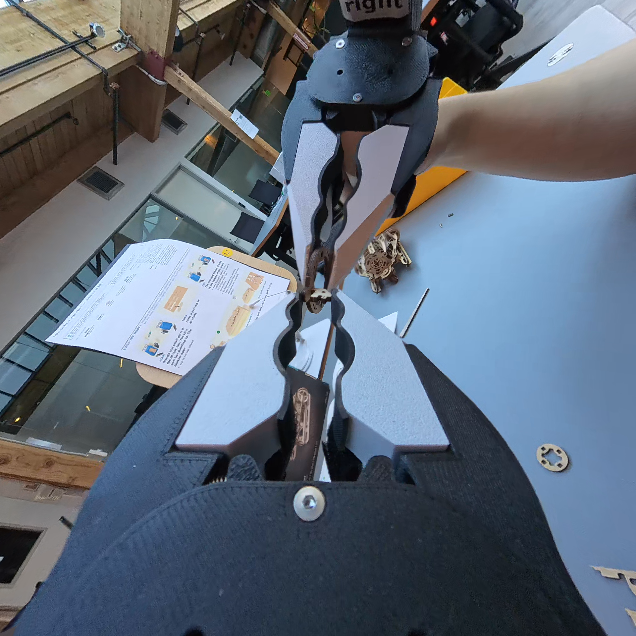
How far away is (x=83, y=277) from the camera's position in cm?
361.4

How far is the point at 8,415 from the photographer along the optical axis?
2958 millimetres

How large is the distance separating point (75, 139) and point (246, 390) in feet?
18.855

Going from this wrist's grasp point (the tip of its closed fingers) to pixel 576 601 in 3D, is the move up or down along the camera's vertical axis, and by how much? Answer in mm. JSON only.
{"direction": "down", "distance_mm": 59}

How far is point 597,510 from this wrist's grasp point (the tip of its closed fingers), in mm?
270

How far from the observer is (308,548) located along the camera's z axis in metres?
0.045

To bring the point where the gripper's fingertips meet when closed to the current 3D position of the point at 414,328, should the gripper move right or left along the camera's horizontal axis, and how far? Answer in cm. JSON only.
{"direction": "right", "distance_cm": 16.1}

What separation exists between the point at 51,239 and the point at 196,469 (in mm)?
4923

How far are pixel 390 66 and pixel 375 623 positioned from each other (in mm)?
225

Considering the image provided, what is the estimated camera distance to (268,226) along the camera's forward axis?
2769mm

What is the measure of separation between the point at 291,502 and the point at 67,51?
16.917ft

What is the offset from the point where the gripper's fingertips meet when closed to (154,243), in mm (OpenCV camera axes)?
(-383, -161, 473)

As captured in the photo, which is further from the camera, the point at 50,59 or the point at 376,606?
the point at 50,59

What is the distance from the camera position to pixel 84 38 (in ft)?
10.239

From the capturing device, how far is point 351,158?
188mm

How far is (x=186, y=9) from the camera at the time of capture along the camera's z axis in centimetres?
449.4

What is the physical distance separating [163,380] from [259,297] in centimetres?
24.8

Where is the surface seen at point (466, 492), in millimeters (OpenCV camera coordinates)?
(31, 36, 55)

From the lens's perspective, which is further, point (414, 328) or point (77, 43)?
point (77, 43)

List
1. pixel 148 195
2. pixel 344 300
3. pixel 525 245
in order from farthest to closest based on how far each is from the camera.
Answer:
pixel 148 195, pixel 525 245, pixel 344 300

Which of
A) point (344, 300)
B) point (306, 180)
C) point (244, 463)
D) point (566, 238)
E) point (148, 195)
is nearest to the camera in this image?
point (244, 463)

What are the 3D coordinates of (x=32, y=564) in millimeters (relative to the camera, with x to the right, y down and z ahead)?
(-2934, 2542, 2747)

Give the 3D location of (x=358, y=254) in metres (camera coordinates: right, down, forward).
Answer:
(0.023, -0.037, 0.154)

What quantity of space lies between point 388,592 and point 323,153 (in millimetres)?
184

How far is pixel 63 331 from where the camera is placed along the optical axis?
21.36 inches

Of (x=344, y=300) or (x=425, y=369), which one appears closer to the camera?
(x=425, y=369)

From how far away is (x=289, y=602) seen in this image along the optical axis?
0.039 m
